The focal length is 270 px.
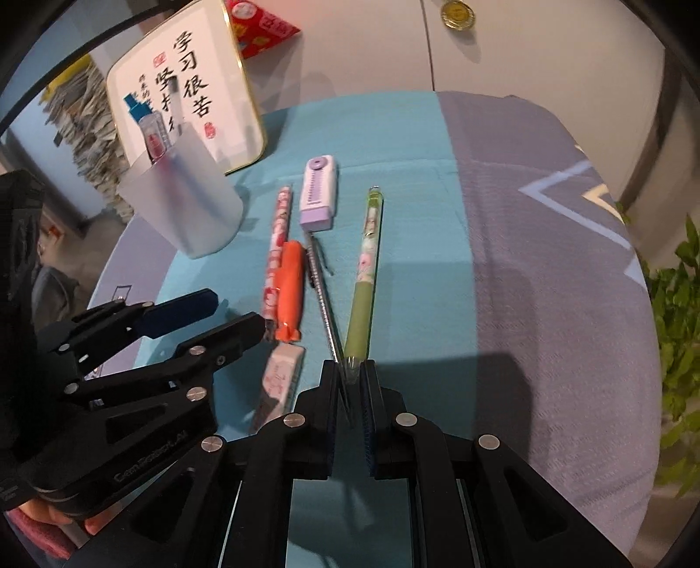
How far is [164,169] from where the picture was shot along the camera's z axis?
5.13 inches

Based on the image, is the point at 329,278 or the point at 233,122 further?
the point at 233,122

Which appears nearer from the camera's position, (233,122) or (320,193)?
(320,193)

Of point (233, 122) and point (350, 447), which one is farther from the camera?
point (233, 122)

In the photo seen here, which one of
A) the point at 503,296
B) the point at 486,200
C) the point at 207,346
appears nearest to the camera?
the point at 207,346

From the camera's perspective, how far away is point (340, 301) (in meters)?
0.157

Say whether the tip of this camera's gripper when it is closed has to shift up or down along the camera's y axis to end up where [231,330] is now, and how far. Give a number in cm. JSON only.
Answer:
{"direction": "up", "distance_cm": 2.0}

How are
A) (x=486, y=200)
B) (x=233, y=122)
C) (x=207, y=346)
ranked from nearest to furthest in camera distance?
(x=207, y=346)
(x=486, y=200)
(x=233, y=122)

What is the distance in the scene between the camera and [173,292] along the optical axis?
19.8 centimetres

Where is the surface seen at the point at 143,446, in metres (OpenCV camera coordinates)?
(-0.061, 0.045, 0.054)

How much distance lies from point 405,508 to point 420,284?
121mm

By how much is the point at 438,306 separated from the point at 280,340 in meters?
0.090

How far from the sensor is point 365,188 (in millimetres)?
195

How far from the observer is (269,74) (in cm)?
41.2

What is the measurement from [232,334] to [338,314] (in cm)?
6.0

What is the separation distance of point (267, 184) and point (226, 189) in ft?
0.159

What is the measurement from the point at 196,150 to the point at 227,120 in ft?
0.366

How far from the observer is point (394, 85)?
0.407 meters

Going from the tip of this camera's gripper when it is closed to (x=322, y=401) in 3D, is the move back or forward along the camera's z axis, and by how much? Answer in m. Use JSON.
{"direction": "back", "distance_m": 0.038}

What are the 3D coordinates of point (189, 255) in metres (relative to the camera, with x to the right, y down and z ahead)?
(-0.140, -0.038, 0.207)

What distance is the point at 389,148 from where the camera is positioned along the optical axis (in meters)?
0.215

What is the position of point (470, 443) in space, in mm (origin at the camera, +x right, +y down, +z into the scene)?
(39, 46, 70)

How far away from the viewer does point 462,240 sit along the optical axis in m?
0.156

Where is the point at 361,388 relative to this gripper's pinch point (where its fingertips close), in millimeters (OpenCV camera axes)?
(5, 1, -21)

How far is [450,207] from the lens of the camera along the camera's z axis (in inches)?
6.68

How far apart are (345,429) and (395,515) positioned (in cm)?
5.2

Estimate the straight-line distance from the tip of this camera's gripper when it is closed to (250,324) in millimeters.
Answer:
57
